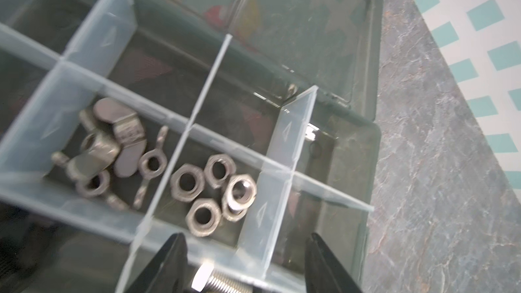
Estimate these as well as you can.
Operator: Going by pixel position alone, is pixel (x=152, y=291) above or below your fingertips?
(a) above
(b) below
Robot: b
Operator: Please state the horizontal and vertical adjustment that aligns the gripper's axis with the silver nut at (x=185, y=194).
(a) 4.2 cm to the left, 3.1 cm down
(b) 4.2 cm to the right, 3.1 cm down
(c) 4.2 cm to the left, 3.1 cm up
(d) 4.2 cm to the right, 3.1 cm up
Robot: a
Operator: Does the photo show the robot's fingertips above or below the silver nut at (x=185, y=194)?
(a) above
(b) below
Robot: b
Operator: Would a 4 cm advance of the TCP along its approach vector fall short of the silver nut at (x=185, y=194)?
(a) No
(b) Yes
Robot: b
